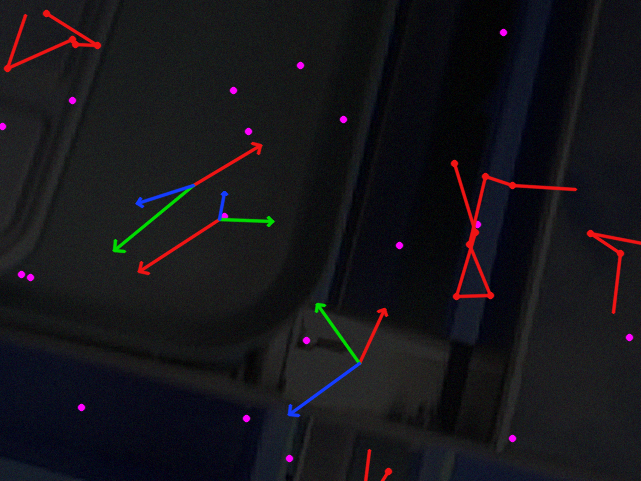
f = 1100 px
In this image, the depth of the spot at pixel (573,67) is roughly 28 cm.
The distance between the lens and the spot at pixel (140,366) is 25 cm.
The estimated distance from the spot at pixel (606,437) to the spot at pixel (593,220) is 5 cm.
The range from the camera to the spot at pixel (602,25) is 28 cm.
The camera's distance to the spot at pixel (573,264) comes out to 26 cm.
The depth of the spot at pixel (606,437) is 25 cm.
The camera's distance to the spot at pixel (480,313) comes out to 27 cm.
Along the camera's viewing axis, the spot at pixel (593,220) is 27 cm out.
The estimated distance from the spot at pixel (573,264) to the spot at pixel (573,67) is 5 cm.
